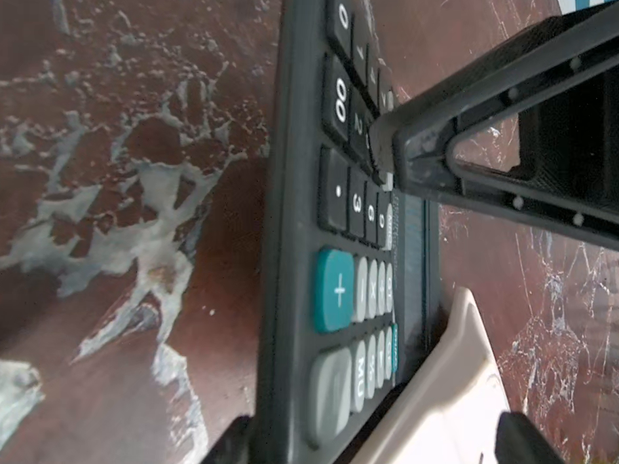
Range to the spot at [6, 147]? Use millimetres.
That's 129mm.

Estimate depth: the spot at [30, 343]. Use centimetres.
About 13.1cm from the camera.

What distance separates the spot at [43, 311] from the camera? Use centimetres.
Estimated at 13.3cm.

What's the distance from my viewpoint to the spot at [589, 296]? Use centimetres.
The spot at [589, 296] sits about 39.0cm away.

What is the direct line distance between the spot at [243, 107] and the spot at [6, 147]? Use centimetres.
7.3cm or so.

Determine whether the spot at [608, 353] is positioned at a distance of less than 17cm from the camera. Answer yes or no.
no

